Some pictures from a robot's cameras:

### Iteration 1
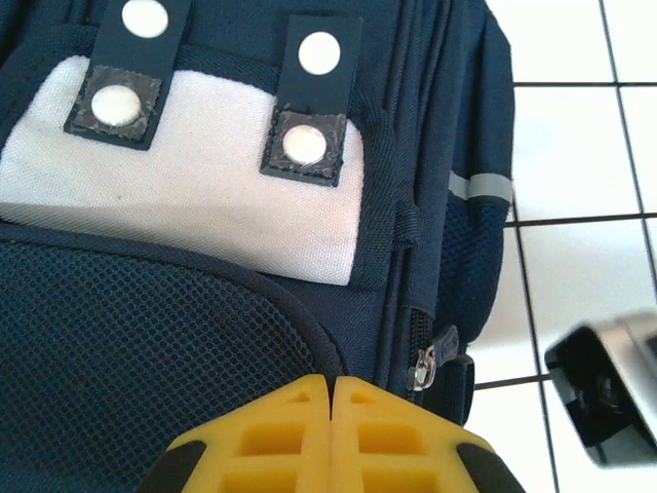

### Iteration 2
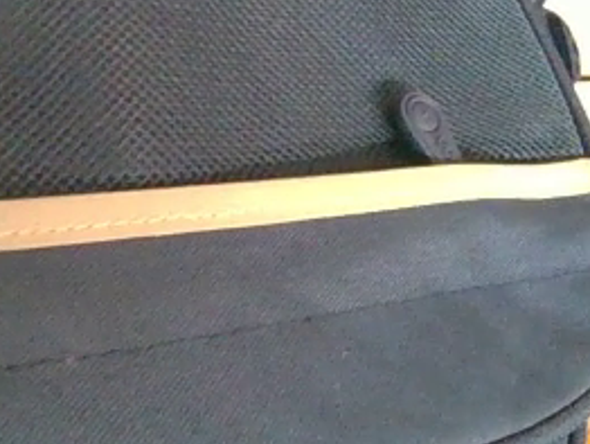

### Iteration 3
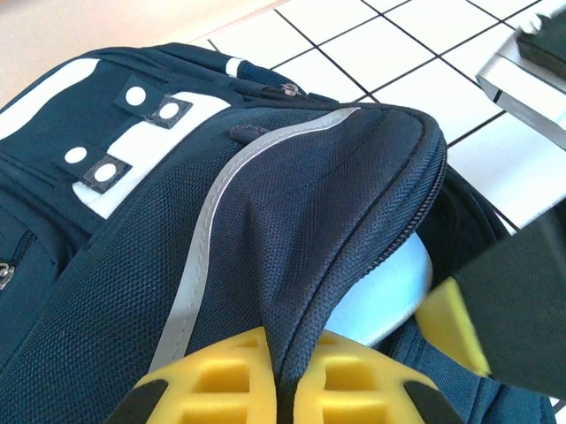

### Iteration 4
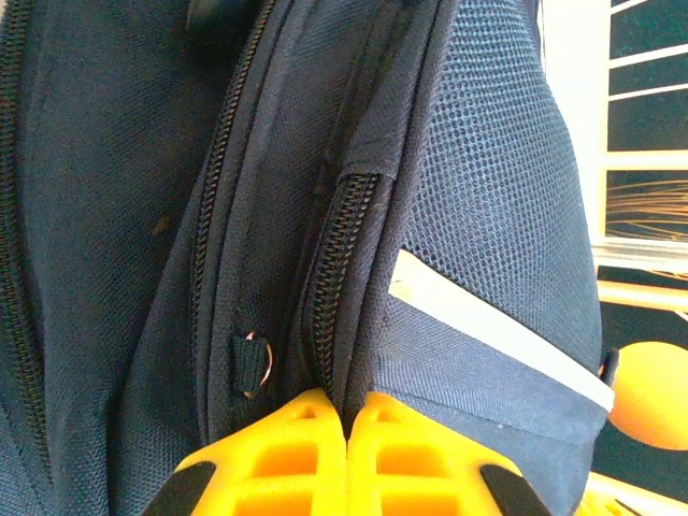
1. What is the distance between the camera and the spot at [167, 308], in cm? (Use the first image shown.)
11.4 cm
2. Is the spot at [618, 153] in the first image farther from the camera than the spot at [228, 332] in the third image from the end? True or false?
true
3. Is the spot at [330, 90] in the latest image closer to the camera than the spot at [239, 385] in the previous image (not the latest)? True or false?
false
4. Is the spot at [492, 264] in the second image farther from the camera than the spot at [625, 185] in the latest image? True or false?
false
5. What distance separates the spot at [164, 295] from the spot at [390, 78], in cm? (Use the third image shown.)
35.5 cm
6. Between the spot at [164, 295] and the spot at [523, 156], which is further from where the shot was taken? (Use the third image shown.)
the spot at [523, 156]
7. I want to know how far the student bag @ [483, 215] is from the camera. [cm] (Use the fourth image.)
10.6 cm
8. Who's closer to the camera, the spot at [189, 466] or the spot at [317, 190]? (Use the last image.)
the spot at [189, 466]
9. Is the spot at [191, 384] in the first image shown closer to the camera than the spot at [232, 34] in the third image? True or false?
true
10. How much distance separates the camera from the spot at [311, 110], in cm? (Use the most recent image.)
9.6 cm
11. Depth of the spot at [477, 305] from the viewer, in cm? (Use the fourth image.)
11.5 cm
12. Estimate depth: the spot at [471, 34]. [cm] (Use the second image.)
24.8 cm
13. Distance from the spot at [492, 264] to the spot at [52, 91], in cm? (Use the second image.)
10.8 cm
